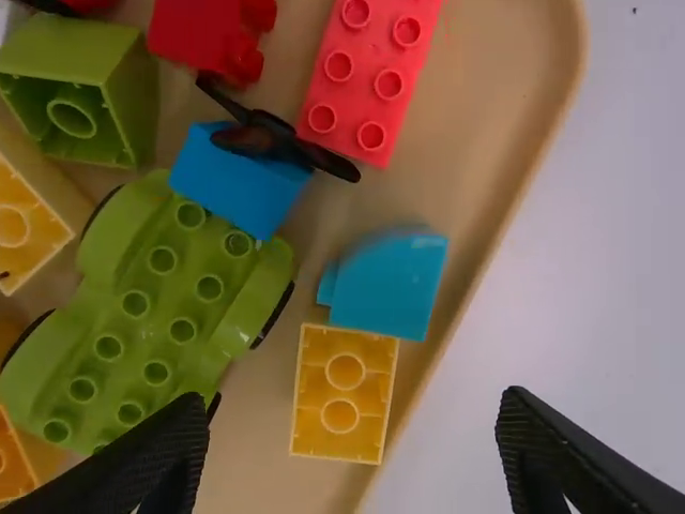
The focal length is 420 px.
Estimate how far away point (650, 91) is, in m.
0.14
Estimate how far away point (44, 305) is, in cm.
15.3
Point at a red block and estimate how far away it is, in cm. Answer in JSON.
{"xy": [370, 75], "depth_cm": 13.1}
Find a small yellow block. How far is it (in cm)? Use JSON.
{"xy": [344, 394], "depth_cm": 14.1}
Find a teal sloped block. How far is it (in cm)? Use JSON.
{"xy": [387, 285], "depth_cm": 12.2}
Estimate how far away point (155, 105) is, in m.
0.14
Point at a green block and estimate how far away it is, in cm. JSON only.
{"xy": [81, 90], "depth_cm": 11.8}
